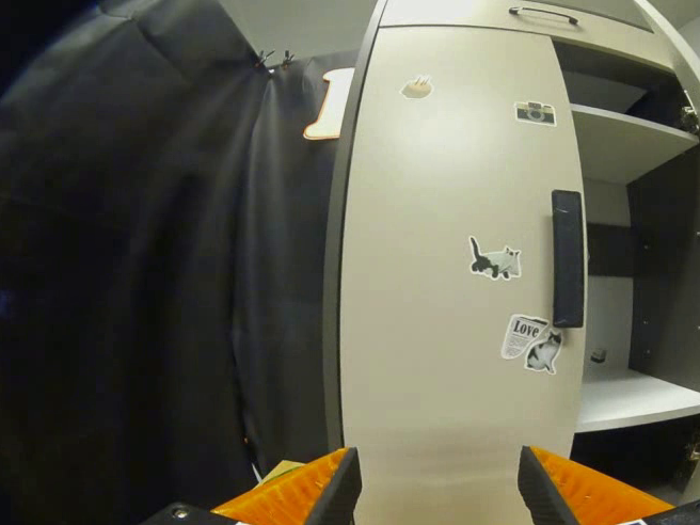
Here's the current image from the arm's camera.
Depth order question: does the surface at 220,450 come after the surface at 330,94 going away from the camera? Write 1 for yes and 0 for no.
0

Is the surface at 289,496 in excess of 4.6 centimetres from the lens? Write 1 for yes and 0 for no.
1

Distance of the surface at 464,123 from camera < 20 centimetres? Write 1 for yes and 0 for no.
0

Does the surface at 683,408 appear closer to the camera than the surface at 296,486 in this picture? Write 1 for yes and 0 for no.
0

